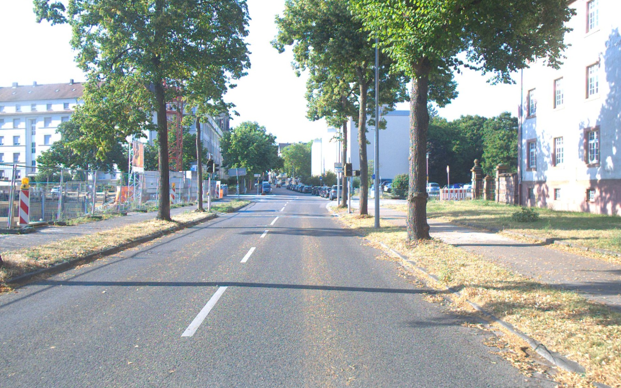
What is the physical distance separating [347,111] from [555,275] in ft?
96.4

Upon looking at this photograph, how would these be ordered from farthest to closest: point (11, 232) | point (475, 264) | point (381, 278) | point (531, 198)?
point (531, 198), point (11, 232), point (475, 264), point (381, 278)

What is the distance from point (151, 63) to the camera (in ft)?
66.4

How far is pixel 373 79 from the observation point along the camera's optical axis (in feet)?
88.0

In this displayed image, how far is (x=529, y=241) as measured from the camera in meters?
15.1

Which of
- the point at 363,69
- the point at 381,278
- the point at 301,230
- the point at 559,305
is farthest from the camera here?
the point at 363,69

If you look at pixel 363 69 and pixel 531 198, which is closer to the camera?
pixel 363 69

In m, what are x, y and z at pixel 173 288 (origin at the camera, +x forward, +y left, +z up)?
(8.75, 2.14, -1.41)

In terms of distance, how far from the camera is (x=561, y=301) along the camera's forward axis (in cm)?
723

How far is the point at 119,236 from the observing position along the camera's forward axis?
15917 mm

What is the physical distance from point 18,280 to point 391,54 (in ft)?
32.8

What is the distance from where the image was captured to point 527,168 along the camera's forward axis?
122 feet

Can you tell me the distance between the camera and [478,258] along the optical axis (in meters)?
11.3

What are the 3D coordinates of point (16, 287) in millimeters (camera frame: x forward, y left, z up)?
(8946, 4699, -1421)

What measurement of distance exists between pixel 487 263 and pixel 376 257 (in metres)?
2.82

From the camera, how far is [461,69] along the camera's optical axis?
48.5 ft

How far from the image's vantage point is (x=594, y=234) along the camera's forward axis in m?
14.7

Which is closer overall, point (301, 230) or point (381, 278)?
point (381, 278)

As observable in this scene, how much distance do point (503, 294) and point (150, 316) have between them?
472 cm

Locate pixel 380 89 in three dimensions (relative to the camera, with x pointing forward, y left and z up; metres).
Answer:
(23.30, -2.94, 4.17)

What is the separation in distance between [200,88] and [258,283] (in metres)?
17.0

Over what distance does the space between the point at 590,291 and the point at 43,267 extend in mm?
9220

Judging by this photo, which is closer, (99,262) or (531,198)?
(99,262)
